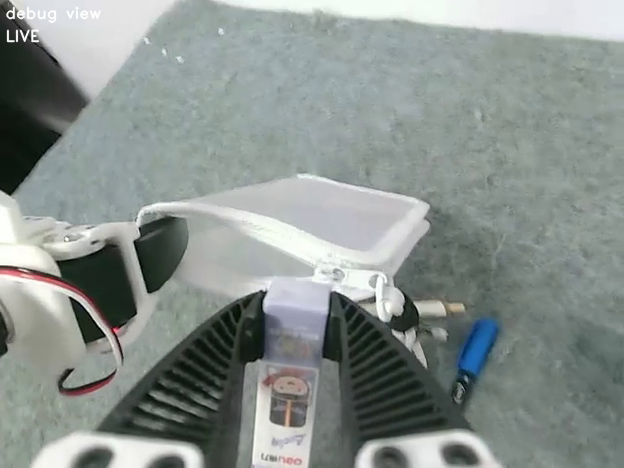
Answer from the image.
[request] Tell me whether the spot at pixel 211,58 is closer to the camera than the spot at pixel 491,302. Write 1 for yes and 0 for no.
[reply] 0
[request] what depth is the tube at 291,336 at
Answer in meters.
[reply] It's roughly 0.127 meters from the lens.
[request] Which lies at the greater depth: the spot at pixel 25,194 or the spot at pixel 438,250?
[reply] The spot at pixel 25,194 lies farther out.
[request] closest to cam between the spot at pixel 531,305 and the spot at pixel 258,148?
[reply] That's the spot at pixel 531,305.
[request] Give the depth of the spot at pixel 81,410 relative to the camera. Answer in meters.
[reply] The depth is 0.435 meters.
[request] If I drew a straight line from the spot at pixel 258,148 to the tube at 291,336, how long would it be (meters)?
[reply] Straight line: 0.469 meters.
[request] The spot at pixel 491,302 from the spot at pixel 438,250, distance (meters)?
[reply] 0.069 meters or so.
